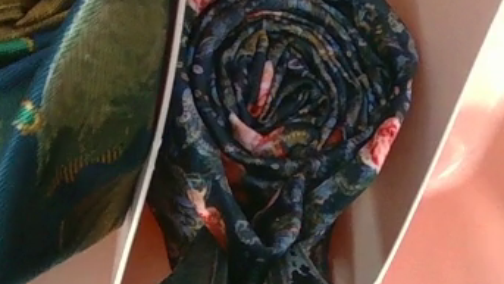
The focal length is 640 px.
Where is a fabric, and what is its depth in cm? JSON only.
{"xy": [299, 56], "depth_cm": 13.7}
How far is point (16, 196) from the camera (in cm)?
8.5
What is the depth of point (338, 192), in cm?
13.0
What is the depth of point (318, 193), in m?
0.13
